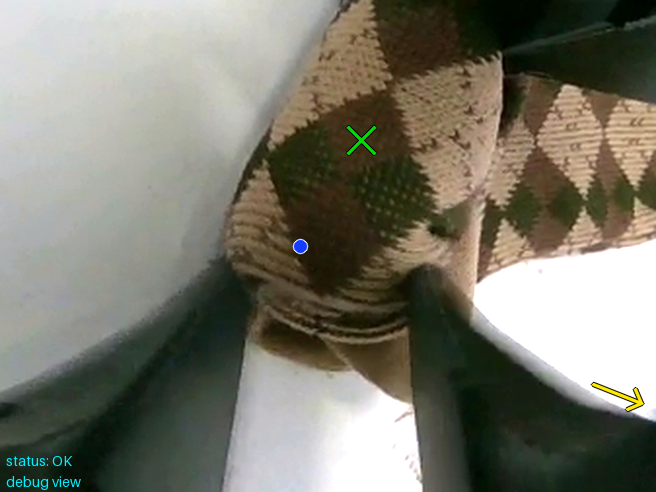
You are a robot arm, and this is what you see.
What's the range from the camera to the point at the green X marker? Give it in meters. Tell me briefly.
Around 0.131 metres.
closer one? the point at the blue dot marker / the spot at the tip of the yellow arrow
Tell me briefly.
The point at the blue dot marker is nearer.
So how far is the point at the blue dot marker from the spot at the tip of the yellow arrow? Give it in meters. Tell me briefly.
Approximately 0.174 metres.
